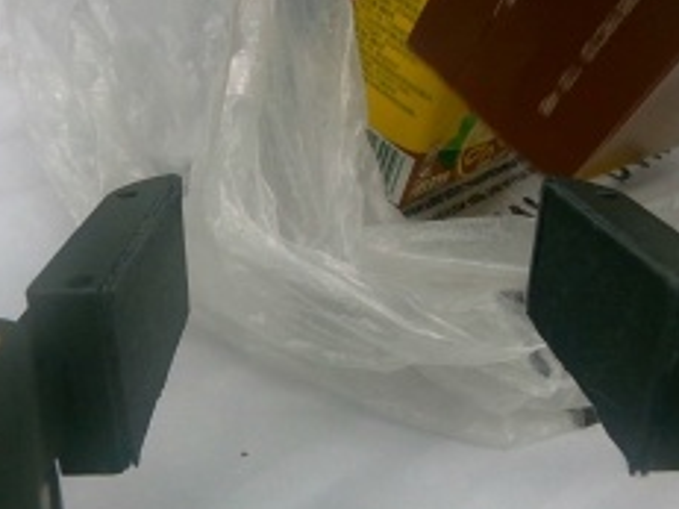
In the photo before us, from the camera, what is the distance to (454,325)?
0.138 meters

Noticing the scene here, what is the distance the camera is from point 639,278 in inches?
3.17

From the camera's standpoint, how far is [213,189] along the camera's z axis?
0.137m

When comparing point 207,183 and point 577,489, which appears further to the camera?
point 577,489

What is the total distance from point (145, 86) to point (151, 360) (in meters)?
0.119

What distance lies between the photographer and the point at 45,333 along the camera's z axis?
0.231ft

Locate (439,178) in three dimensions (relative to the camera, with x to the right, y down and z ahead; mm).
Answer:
(34, -26, 218)

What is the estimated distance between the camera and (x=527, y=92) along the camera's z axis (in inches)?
5.68

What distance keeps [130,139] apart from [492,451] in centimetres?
12.5

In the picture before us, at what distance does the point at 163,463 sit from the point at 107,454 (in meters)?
0.071

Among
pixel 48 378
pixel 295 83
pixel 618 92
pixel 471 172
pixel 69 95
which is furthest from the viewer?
pixel 471 172

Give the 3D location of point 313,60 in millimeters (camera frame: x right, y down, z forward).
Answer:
(-6, -47, 153)

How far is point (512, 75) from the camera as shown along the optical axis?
145mm

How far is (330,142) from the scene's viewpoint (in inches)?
5.75

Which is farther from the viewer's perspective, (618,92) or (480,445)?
(480,445)

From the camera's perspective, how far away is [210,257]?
0.431 feet

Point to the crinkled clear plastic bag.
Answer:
[286,254]

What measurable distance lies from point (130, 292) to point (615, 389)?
0.064m
